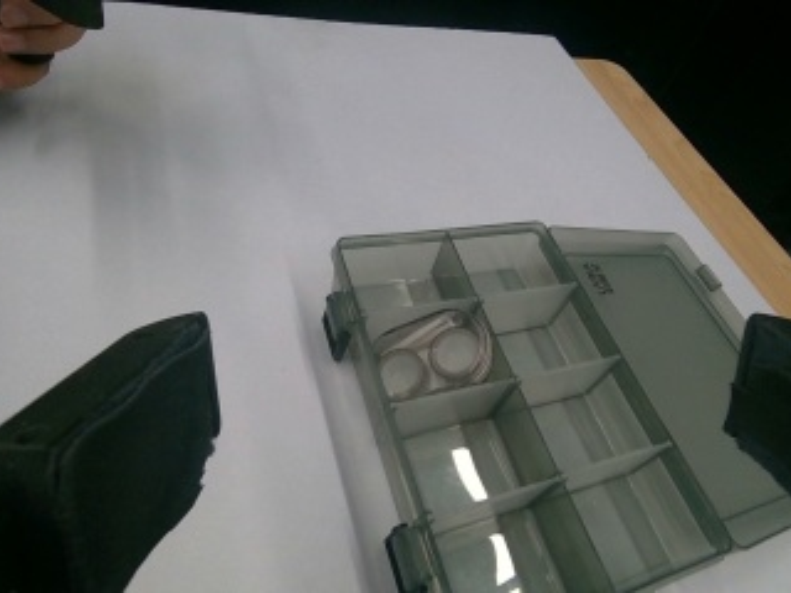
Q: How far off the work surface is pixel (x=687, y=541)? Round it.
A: 3 cm
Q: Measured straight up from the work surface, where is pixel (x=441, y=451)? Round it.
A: 0 cm
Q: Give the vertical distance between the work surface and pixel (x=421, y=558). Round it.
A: 4 cm
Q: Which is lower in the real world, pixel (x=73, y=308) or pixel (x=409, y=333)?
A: pixel (x=73, y=308)
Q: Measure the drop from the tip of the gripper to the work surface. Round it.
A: 16 cm
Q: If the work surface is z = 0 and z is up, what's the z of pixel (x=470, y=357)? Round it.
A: 4 cm
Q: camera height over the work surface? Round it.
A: 25 cm
